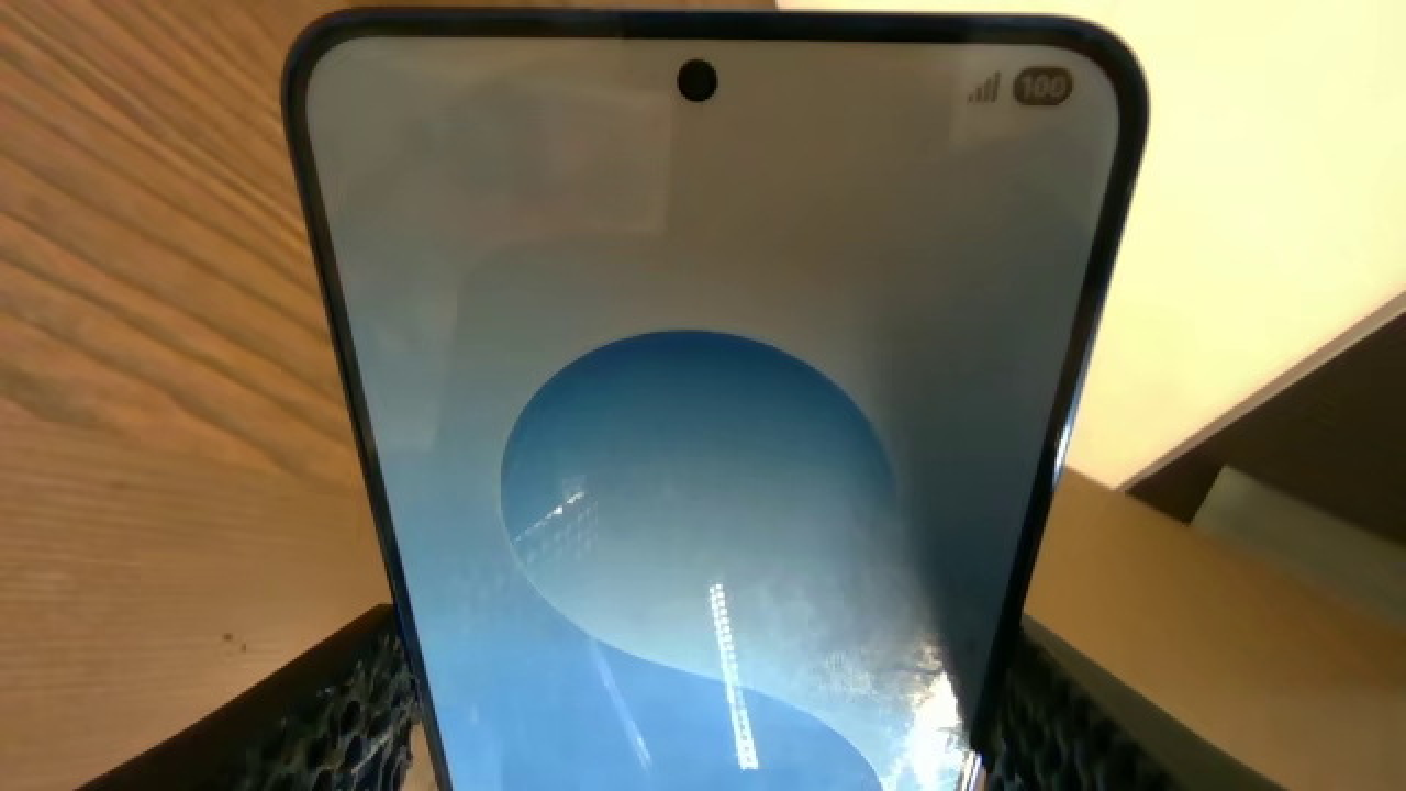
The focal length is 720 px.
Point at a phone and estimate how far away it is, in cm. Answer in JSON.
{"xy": [715, 240], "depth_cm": 6.5}
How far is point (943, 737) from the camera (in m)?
0.088
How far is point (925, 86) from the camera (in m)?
0.059
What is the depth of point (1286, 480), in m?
0.745
